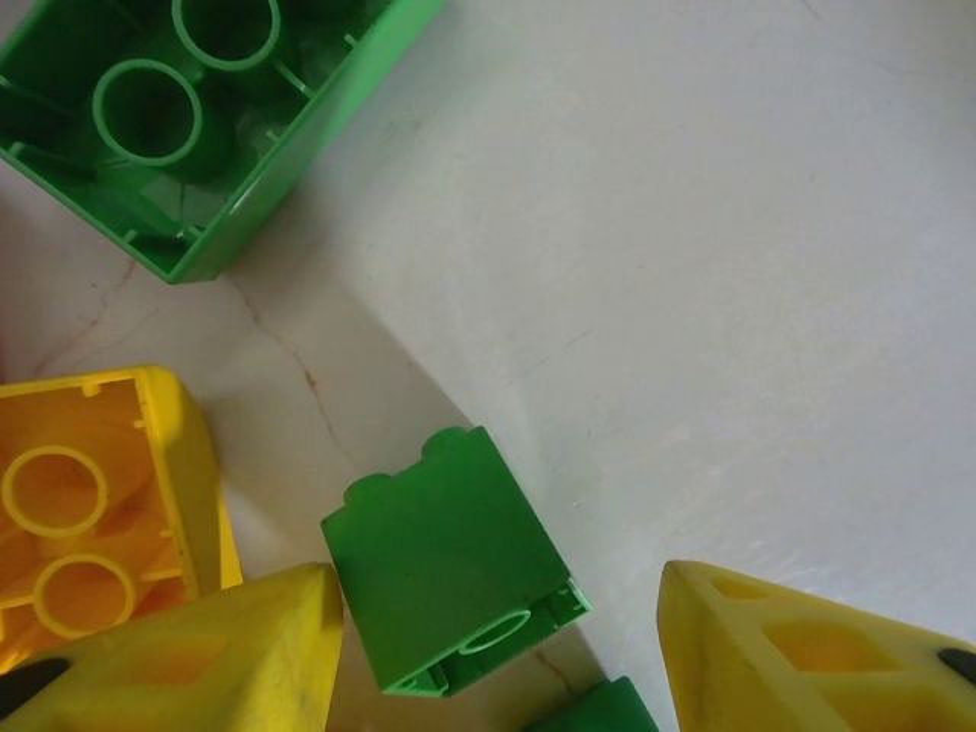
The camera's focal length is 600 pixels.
need width of the small green brick at <455, 580> 31 millimetres.
